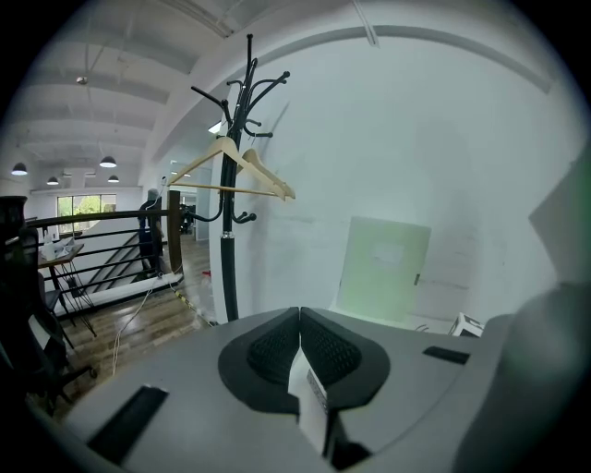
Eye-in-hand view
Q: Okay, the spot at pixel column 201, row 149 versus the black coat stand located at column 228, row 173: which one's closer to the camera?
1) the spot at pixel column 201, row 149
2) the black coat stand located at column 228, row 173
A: 2) the black coat stand located at column 228, row 173
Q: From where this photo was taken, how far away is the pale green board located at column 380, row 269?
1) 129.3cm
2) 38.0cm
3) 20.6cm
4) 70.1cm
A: 2) 38.0cm
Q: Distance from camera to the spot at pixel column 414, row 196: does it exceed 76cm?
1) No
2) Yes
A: 1) No
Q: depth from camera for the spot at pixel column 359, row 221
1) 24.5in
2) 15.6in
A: 2) 15.6in
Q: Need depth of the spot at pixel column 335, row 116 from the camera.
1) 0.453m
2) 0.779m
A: 1) 0.453m
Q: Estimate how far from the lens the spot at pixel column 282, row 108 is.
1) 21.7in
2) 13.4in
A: 1) 21.7in
